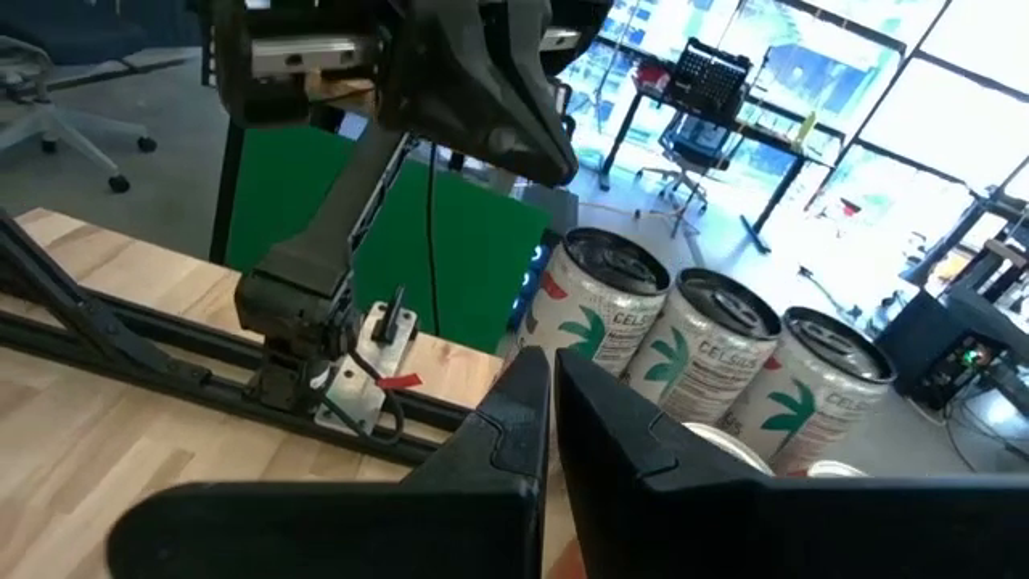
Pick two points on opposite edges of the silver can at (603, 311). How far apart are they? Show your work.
Physical size ≈ 5.1 cm
Edge pixels: (541, 285), (647, 330)
Size in pixels = sqrt((647 - 541)^2 + (330 - 285)^2) = 115 px
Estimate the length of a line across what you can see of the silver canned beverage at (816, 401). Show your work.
Physical size ≈ 4.7 cm
Edge pixels: (765, 362), (849, 427)
Size in pixels = sqrt((849 - 765)^2 + (427 - 362)^2) = 106 px
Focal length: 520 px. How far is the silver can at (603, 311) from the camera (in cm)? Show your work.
Distance = focal length * physical size / size in pixels = 520 * 5.1 / 115 = 23.1 cm
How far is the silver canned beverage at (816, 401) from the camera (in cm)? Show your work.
Distance = focal length * physical size / size in pixels = 520 * 4.7 / 106 = 23.1 cm
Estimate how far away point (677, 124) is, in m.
3.744
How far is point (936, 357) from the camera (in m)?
2.583
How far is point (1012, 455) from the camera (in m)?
2.607
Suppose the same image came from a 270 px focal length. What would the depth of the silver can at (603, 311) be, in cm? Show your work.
Distance = focal length * physical size / size in pixels = 270 * 5.1 / 115 = 12.0 cm
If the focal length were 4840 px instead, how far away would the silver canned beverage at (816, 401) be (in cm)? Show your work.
Distance = focal length * physical size / size in pixels = 4840 * 4.7 / 106 = 214.6 cm
